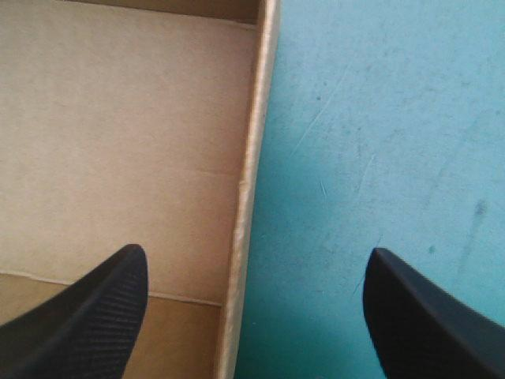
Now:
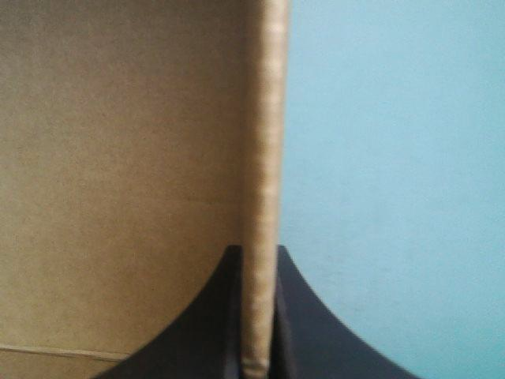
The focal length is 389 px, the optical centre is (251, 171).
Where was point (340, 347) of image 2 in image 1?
on the gripper
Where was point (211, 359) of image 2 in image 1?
on the gripper
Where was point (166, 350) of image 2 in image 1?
on the gripper
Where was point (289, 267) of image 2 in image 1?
on the gripper
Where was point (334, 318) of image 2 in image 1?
on the gripper
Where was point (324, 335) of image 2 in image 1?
on the gripper
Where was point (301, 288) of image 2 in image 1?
on the gripper
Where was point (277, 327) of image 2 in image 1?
on the gripper
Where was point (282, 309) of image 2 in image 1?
on the gripper
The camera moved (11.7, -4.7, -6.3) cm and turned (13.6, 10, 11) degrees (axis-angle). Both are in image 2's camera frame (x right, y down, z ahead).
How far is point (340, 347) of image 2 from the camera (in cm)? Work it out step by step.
In image 1: it moves with the camera, so can't triangulate
Depth by eye ≈ 6.9 cm
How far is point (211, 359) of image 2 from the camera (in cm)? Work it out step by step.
In image 1: it moves with the camera, so can't triangulate
Depth by eye ≈ 6.4 cm
